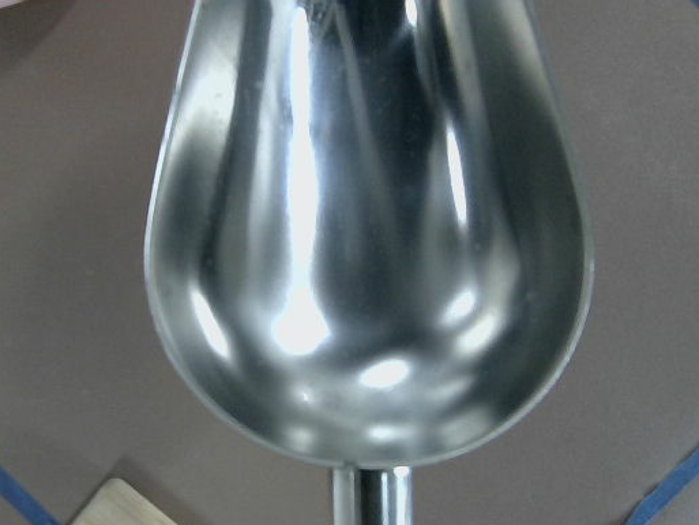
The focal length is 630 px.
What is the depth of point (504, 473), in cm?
30.1
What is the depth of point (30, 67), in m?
0.296
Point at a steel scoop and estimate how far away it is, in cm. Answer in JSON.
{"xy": [369, 232], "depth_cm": 14.1}
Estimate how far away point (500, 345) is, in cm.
13.3
